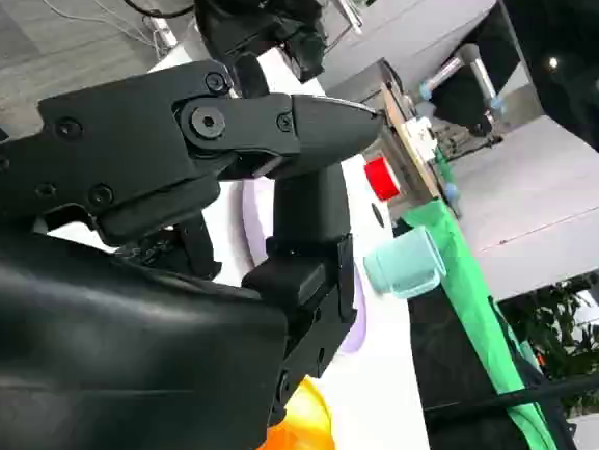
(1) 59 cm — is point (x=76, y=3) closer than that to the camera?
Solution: no
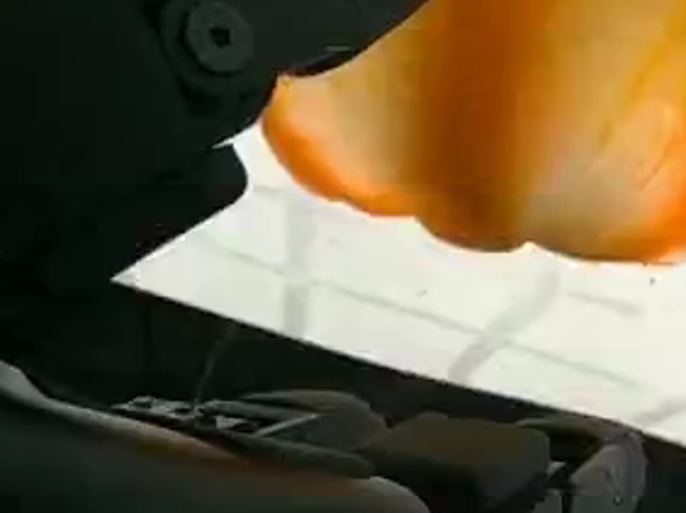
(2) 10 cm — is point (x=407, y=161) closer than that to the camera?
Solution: no
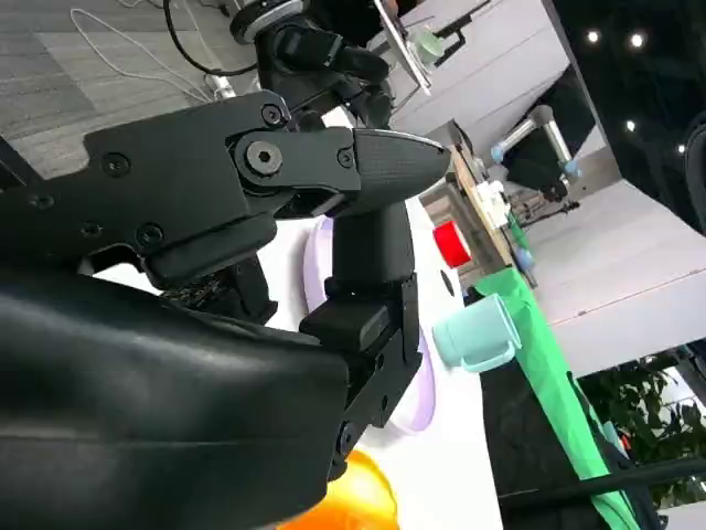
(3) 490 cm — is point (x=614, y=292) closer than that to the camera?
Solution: yes
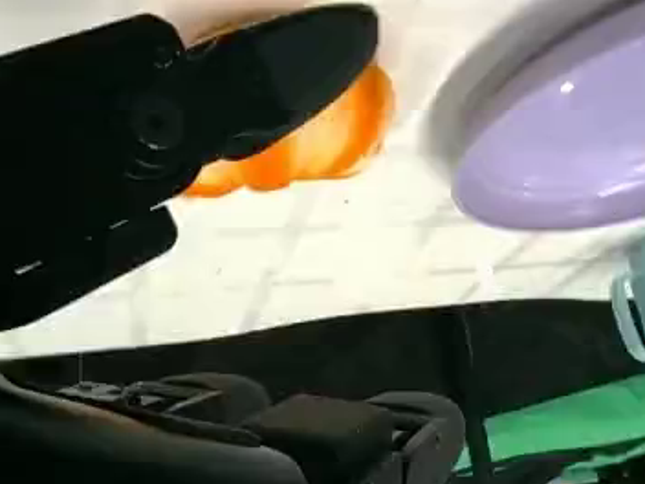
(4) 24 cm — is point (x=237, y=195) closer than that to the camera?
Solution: no
